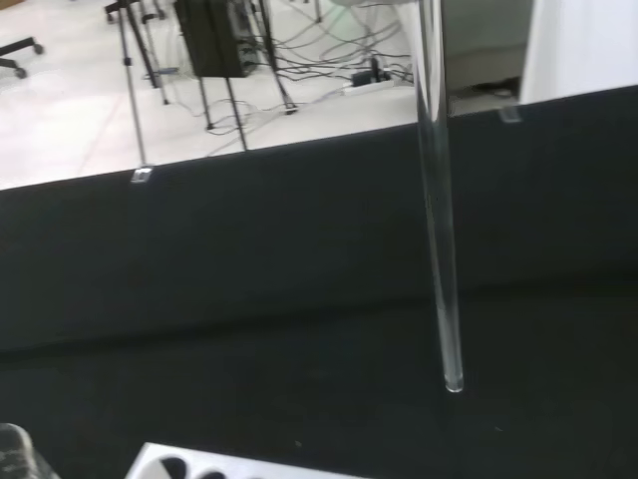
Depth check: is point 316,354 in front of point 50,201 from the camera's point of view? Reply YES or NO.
YES
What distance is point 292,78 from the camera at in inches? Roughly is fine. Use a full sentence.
From the look of it, point 292,78 is 110in from the camera.
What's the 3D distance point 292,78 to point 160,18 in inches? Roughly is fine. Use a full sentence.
The estimated distance from point 160,18 to point 292,78 is 50in.
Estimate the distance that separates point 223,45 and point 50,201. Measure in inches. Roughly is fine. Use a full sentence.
The straight-line distance between point 223,45 and point 50,201 is 80in.
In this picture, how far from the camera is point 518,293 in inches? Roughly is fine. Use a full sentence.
The estimated depth of point 518,293 from the camera is 22in.
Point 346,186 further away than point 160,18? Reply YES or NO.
NO
